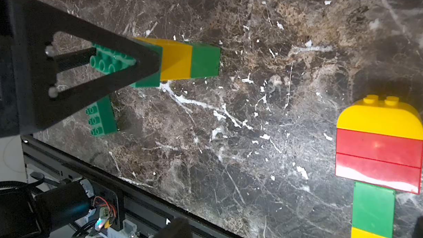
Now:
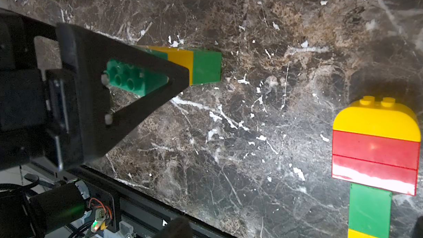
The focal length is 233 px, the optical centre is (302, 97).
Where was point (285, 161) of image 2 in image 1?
[288, 160]
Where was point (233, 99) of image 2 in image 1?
[237, 98]
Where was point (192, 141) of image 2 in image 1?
[196, 140]
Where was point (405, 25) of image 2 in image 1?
[408, 24]
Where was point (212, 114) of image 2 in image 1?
[216, 113]
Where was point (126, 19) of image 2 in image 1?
[132, 19]
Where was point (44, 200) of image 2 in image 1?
[49, 197]
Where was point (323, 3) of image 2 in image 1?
[327, 2]
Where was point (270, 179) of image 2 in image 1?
[273, 178]
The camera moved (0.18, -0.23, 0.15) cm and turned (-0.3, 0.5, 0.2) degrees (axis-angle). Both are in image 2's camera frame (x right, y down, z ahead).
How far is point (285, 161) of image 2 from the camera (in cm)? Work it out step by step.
In image 1: (288, 160)
Lens distortion: small
Without the rotation = (288, 160) rotated by (0.3, -0.5, -0.2) degrees = (286, 159)
Parallax in y = 159 − 161 = -2 px, too small to triangulate
Depth ≈ 24.8 cm
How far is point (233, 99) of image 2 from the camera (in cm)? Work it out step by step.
In image 1: (237, 98)
Lens distortion: small
Without the rotation = (237, 98) rotated by (0.3, -0.5, -0.2) degrees = (235, 97)
Parallax in x = 235 − 233 = 2 px, too small to triangulate
Depth ≈ 26.6 cm
